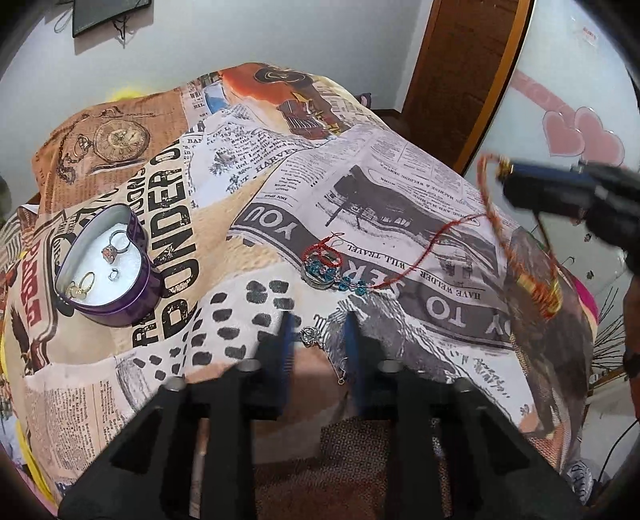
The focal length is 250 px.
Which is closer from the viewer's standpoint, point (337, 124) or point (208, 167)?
point (208, 167)

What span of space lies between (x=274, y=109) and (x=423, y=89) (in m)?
1.800

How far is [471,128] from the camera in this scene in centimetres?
134.5

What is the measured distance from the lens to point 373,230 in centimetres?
18.1

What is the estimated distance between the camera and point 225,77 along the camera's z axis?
0.513 metres

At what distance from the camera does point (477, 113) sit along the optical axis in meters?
1.243

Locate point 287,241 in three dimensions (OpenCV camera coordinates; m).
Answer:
(-0.021, -0.011, 0.154)

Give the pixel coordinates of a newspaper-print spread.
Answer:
[400,192]

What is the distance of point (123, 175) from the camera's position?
12.18 inches

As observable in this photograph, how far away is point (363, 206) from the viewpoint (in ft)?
0.663

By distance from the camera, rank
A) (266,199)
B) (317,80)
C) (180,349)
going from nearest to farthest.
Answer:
1. (180,349)
2. (266,199)
3. (317,80)

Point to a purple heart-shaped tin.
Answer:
[108,263]

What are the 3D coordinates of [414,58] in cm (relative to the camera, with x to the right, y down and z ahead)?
(77.2, -163.8, 141.1)

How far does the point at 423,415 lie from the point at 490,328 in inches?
3.62

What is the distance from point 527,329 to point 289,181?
0.208 m

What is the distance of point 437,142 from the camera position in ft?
5.466

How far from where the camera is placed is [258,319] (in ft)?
0.400

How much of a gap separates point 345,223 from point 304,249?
45mm

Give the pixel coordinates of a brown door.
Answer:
(464, 72)

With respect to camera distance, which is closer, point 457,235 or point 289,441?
point 289,441
